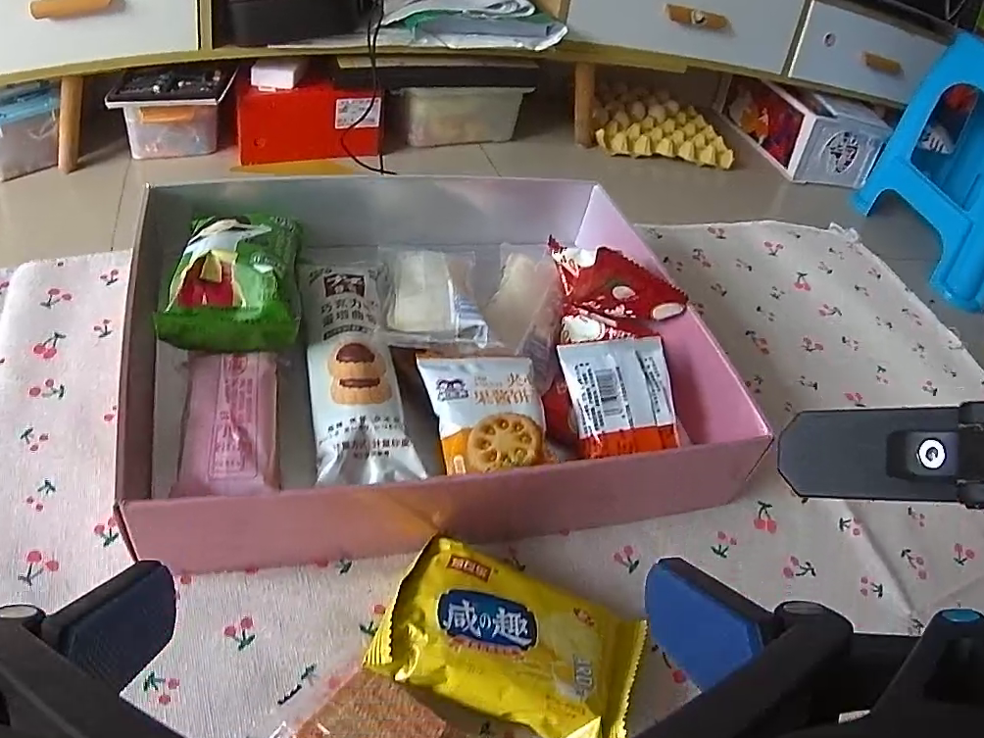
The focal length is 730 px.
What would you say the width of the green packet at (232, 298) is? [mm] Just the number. 49
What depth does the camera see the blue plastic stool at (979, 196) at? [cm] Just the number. 95.1
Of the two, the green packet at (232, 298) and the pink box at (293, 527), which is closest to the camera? pink box
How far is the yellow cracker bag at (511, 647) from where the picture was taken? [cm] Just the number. 21.5
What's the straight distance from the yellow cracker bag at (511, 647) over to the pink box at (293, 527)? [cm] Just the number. 7.9
